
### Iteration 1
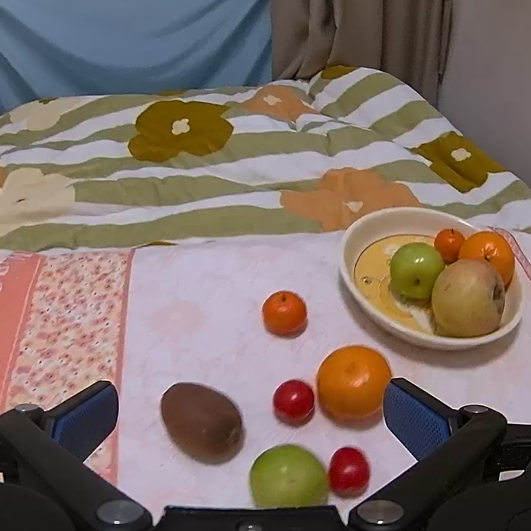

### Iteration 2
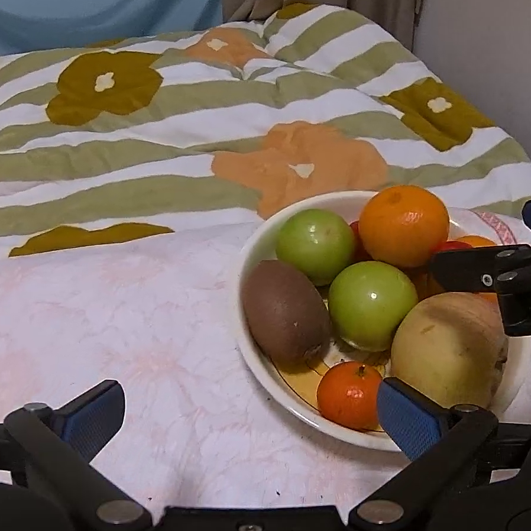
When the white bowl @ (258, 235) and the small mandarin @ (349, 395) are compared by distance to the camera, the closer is the small mandarin.
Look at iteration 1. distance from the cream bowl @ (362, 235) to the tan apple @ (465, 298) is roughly 15.1 cm
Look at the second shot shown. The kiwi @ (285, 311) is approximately 4.8 cm in width.
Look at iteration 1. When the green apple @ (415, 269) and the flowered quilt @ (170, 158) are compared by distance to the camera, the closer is the green apple.
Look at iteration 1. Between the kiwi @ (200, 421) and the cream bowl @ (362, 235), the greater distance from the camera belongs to the cream bowl.
